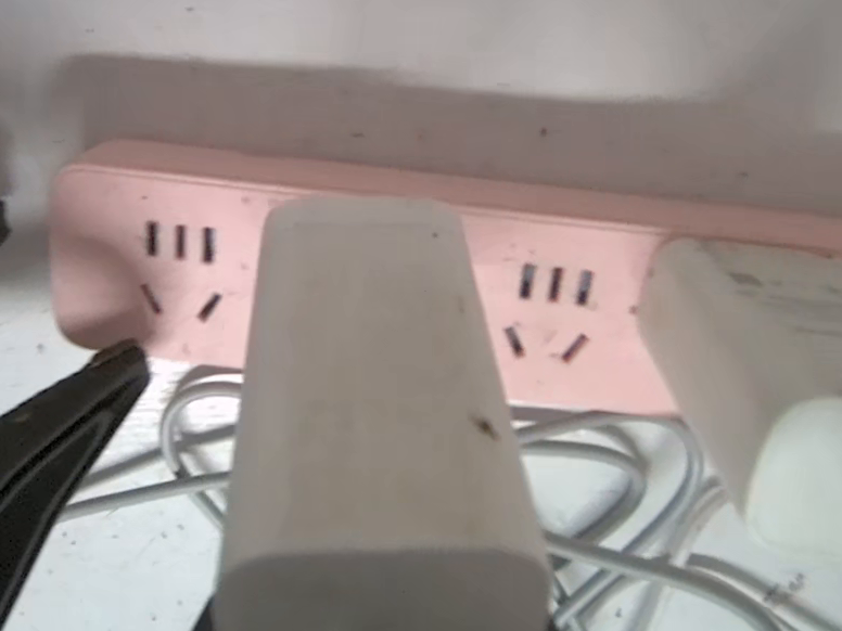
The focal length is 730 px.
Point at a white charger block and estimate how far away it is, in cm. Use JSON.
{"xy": [380, 566], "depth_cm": 6.6}
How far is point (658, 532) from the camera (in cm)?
21.4
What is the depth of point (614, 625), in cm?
22.6
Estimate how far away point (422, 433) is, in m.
0.075
